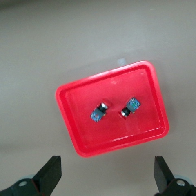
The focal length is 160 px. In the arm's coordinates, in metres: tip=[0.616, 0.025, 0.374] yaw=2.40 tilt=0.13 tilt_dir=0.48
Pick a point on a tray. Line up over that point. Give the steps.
Tray: at (109, 74)
Where the gripper would land: (120, 94)
Error right in the image ~ -0.034 m
Error up in the image ~ 0.071 m
Image right, in the arm's axes = (cos(yaw), sin(yaw)) = (cos(2.40), sin(2.40)) = (-0.737, 0.675)
Image up, in the arm's axes = (-sin(yaw), cos(yaw)) = (-0.675, -0.737)
Move = error right * image right + error up * image up = -0.034 * (-0.737, 0.675) + 0.071 * (-0.675, -0.737) = (-0.023, -0.075) m
Goal = tip + move = (0.616, 0.025) + (-0.023, -0.075) = (0.593, -0.050) m
Distance to move = sqrt((-0.023)**2 + (-0.075)**2) = 0.078 m
Lined up before moving (within 0.02 m)? 0.078 >= 0.02, so no
